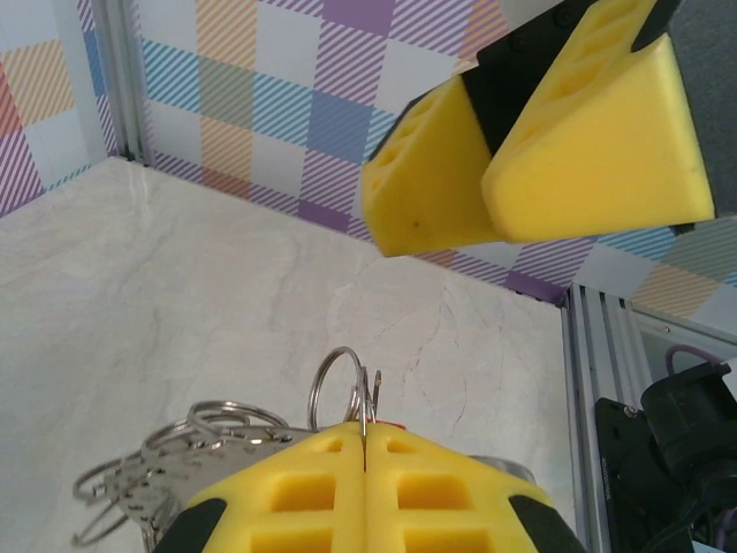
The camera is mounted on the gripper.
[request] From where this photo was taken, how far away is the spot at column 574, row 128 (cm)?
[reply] Somewhere near 7.9 centimeters.
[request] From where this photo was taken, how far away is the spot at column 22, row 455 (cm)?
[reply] Somewhere near 35.6 centimeters.
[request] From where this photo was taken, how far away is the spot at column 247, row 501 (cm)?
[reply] Somewhere near 6.3 centimeters.
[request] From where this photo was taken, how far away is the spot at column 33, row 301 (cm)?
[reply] Somewhere near 46.7 centimeters.
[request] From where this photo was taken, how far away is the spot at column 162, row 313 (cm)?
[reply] Somewhere near 48.8 centimeters.
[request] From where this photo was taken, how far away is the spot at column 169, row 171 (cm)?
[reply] Somewhere near 77.4 centimeters.
